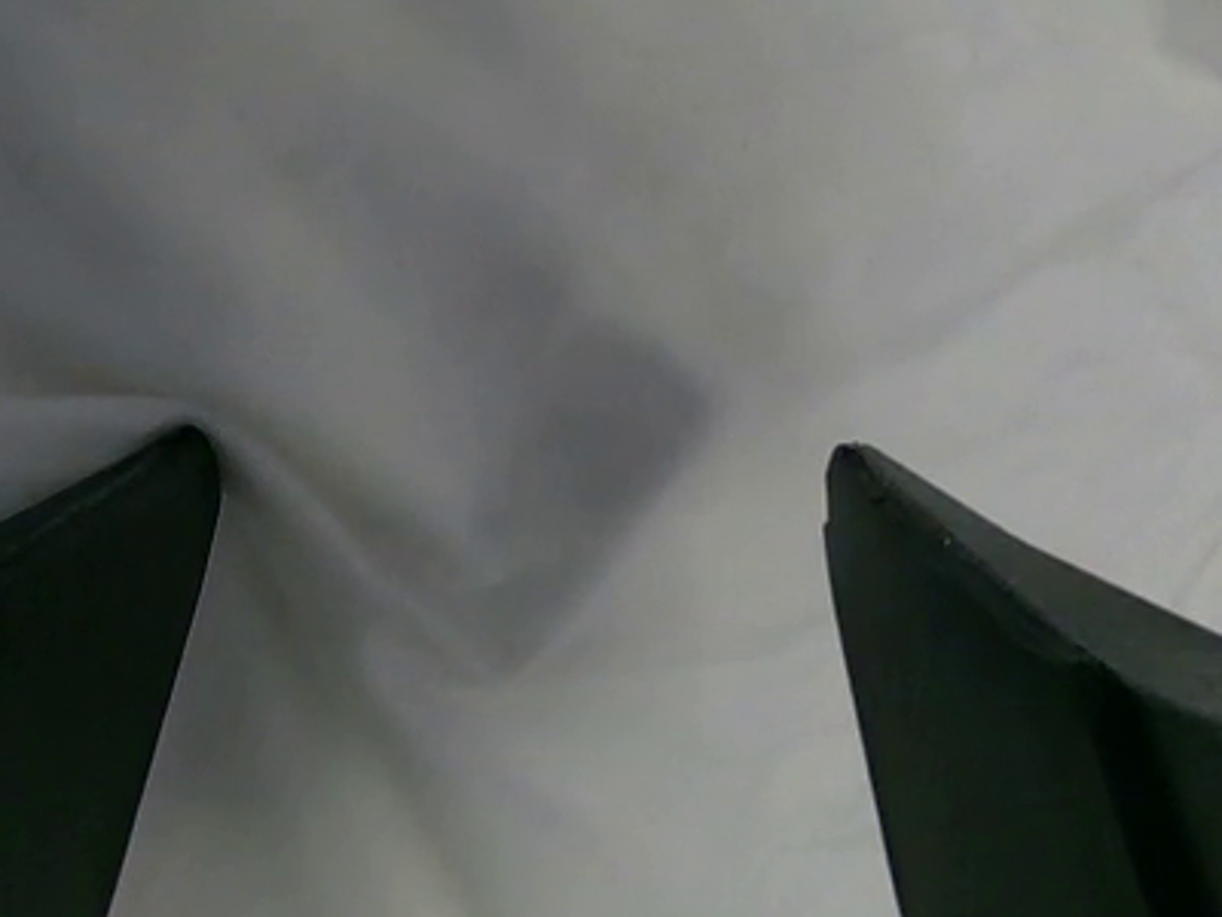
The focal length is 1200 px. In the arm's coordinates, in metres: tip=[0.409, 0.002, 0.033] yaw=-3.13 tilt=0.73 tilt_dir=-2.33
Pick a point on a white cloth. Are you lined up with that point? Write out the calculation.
White cloth: pixel (551, 56)
Where the gripper would land, going straight down: (436, 402)
Offset right in the image: about 0.017 m
Offset up in the image: about 0.047 m
Image right, in the arm's axes = (cos(yaw), sin(yaw)) = (cos(-3.13), sin(-3.13)) = (-1.000, -0.012)
Image up, in the arm's axes = (-sin(yaw), cos(yaw)) = (0.012, -1.000)
Move = offset right * image right + offset up * image up = 0.017 * (-1.000, -0.012) + 0.047 * (0.012, -1.000) = (-0.016, -0.047) m
Target = tip + move = (0.409, 0.002) + (-0.016, -0.047) = (0.393, -0.045) m
Distance to move = sqrt((-0.016)^2 + (-0.047)^2) = 0.050 m
Lined up (within 0.02 m)? 0.050 >= 0.02, so no
